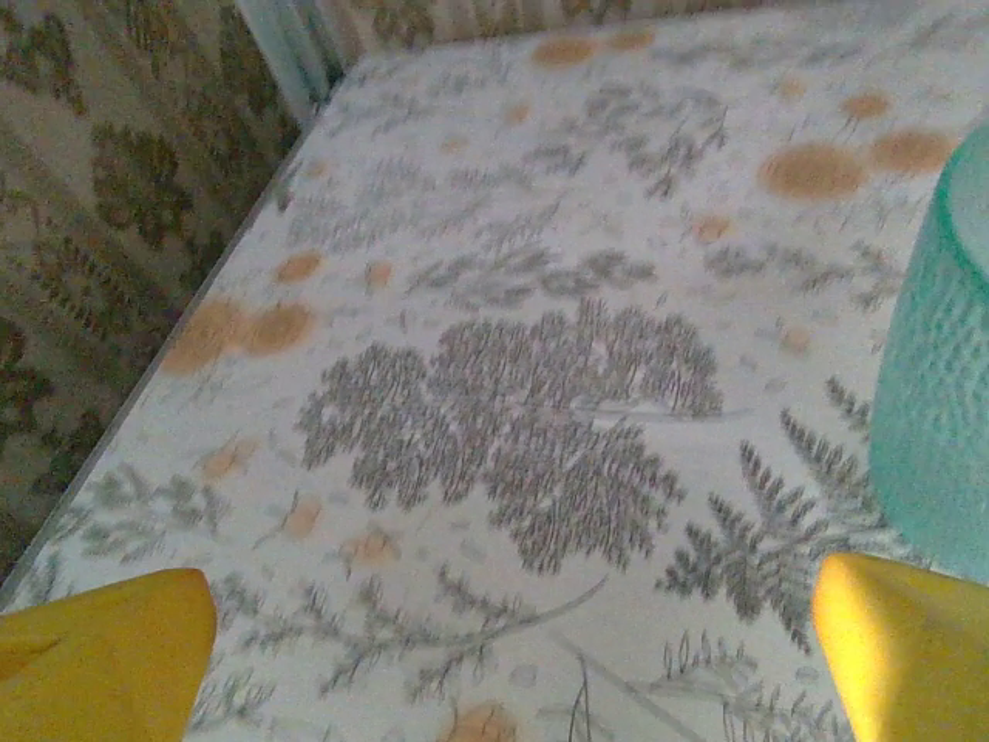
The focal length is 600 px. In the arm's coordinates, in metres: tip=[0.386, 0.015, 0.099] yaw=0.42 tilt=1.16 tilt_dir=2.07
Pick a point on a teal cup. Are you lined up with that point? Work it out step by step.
Teal cup: pixel (943, 387)
Going straight down, the gripper lands at: (571, 703)
Offset right in the picture ≈ 0.080 m
Offset up in the picture ≈ 0.035 m
Picture right, in the arm's axes = (cos(yaw), sin(yaw)) = (cos(0.42), sin(0.42)) = (0.913, 0.408)
Picture up, in the arm's axes = (-sin(yaw), cos(yaw)) = (-0.408, 0.913)
Move = offset right * picture right + offset up * picture up = 0.080 * (0.913, 0.408) + 0.035 * (-0.408, 0.913) = (0.059, 0.065) m
Goal = tip + move = (0.386, 0.015) + (0.059, 0.065) = (0.445, 0.080) m
Distance to move = sqrt(0.059^2 + 0.065^2) = 0.088 m
Lined up (within 0.02 m)? 0.088 >= 0.02, so no
